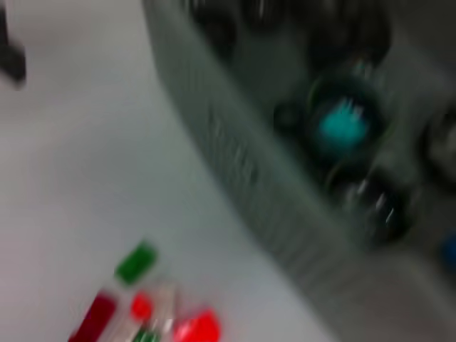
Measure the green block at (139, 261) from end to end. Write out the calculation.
Real span ≈ 3.4 cm
Opposite edges: (121, 280), (152, 248)
Apparent span = √((152 - 121)² + (280 - 248)²) = 45 px
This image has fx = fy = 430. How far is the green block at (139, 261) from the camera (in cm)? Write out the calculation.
Distance from the camera = focal length · real span / apparent span = 430 · 3.4 / 45 = 32.5 cm
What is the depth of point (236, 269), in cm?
34.5
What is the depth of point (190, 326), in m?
0.32
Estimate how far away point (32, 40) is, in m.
0.42
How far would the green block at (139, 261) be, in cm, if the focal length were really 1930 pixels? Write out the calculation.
Distance from the camera = focal length · real span / apparent span = 1930 · 3.4 / 45 = 145.8 cm
